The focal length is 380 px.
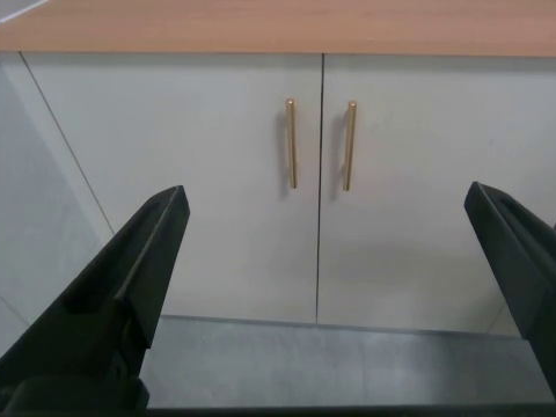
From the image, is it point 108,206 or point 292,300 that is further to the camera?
point 292,300

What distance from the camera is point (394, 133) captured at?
0.54 metres

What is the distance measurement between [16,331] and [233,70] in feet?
1.66

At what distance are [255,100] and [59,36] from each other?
263mm

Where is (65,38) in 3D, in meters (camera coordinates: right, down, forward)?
(-0.273, -0.219, 0.498)

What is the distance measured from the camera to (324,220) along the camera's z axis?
2.258 ft

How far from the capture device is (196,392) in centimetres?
95.1

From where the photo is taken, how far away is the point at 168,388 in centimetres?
96.2

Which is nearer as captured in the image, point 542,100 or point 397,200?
point 542,100

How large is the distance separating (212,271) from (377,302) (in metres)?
0.39

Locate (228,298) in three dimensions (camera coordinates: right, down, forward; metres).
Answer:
(-0.115, 0.213, 0.902)

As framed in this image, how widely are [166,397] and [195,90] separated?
772 mm

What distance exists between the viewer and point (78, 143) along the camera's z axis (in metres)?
0.62

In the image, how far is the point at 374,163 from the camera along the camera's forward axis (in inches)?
23.08

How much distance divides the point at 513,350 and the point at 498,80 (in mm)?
814

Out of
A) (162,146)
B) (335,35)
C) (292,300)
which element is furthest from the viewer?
(292,300)

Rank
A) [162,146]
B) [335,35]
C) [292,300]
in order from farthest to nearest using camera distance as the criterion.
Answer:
[292,300] → [162,146] → [335,35]

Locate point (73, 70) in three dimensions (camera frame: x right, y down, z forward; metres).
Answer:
(-0.277, -0.189, 0.527)

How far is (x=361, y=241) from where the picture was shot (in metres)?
0.72

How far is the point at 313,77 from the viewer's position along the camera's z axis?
0.50m

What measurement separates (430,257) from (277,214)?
322 mm

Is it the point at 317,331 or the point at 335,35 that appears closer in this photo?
the point at 335,35

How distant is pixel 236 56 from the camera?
486 millimetres
